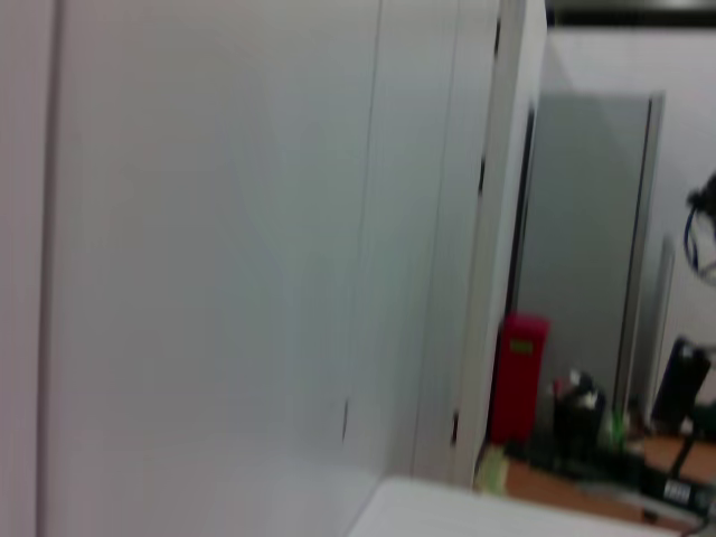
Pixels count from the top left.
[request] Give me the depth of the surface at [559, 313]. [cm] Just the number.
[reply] 275.6
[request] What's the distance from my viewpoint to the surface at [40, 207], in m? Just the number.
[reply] 0.246
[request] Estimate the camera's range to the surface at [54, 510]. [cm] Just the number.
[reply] 26.5
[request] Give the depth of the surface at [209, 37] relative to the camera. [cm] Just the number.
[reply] 34.9
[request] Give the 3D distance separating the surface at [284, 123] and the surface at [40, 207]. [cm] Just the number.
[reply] 22.5
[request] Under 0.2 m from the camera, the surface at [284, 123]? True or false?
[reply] False
